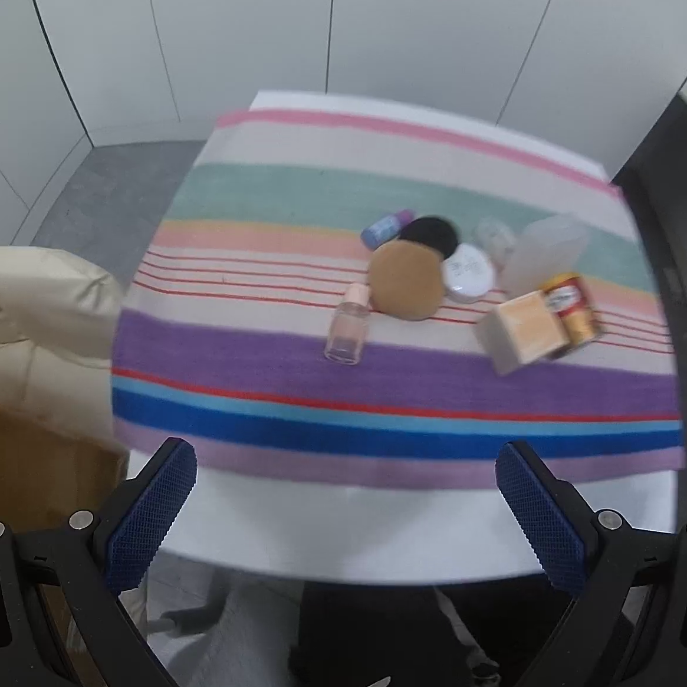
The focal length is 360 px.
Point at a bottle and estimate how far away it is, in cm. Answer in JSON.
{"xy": [349, 325], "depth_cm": 27.7}
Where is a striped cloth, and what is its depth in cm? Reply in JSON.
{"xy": [251, 260], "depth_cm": 30.5}
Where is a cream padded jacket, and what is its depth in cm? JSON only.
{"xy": [41, 325], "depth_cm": 24.7}
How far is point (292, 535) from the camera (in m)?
0.23
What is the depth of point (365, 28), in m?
0.60
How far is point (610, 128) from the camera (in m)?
0.67
